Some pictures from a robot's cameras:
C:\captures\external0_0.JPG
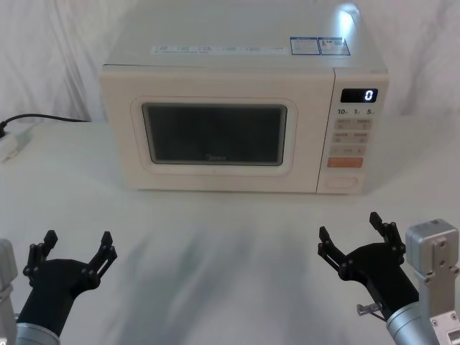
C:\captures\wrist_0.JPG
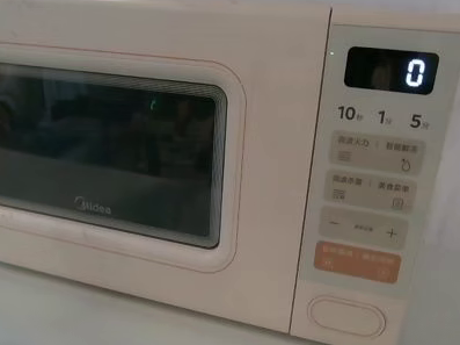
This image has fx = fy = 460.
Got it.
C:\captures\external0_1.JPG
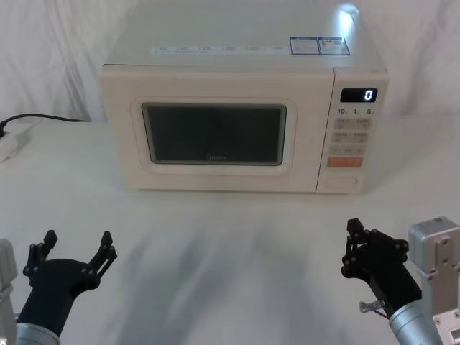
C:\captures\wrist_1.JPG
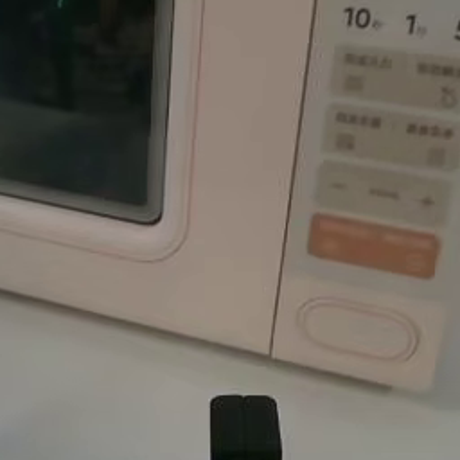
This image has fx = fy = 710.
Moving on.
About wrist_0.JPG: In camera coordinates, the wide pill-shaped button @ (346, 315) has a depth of 340 mm.
